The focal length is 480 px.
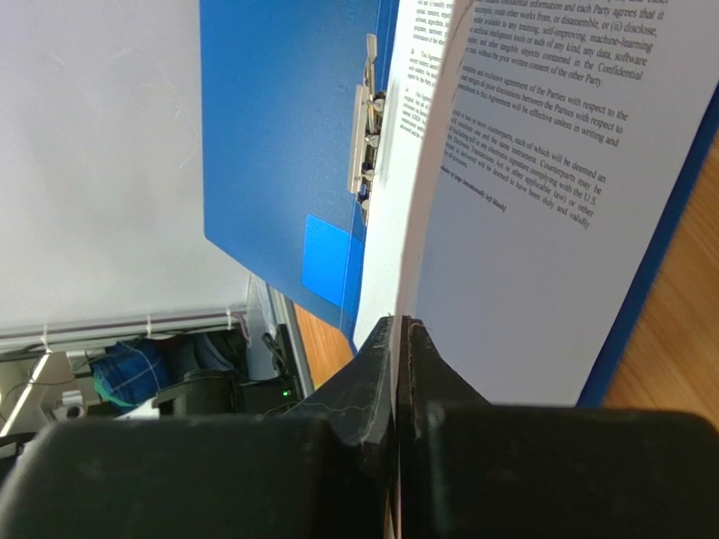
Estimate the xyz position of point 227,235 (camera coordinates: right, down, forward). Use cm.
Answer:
(-14.1, -3.7, 53.3)

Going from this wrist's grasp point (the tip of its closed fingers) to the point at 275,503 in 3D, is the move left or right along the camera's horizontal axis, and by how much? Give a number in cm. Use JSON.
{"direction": "left", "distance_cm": 1.7}

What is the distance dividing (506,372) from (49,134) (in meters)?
0.62

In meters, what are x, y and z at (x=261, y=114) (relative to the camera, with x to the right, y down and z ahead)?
(-0.086, -0.137, 0.436)

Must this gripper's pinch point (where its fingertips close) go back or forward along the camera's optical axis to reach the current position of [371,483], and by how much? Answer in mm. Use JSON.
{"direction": "back", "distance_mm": 96}

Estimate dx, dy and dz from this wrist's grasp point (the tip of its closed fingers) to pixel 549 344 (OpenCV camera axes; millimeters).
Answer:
(65, 14, 41)

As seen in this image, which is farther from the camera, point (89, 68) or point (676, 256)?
point (89, 68)

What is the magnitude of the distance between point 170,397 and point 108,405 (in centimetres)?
50.9

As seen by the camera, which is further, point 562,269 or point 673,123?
point 562,269

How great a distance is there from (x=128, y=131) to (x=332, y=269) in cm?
37.6

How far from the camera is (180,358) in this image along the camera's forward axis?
959mm

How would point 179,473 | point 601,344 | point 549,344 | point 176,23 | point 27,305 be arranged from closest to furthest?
point 179,473 → point 601,344 → point 549,344 → point 176,23 → point 27,305

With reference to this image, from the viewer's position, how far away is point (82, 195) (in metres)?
0.68

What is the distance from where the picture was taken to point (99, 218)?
718 mm

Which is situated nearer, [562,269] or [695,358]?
[695,358]

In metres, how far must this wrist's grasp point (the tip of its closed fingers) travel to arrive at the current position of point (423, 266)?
0.14

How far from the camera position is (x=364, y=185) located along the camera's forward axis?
13.46 inches

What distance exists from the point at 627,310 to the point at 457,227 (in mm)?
107

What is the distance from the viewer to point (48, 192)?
0.66 meters

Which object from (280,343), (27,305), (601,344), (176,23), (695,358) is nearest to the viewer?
(695,358)

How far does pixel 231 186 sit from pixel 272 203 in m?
0.07

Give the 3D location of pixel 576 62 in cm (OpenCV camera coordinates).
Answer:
(7.8, -7.5, 16.7)

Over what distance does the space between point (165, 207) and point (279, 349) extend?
0.28m

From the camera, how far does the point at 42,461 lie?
0.03m

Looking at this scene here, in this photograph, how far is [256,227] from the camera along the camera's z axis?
48.9cm

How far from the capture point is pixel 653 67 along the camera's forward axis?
140mm

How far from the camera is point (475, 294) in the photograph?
237mm
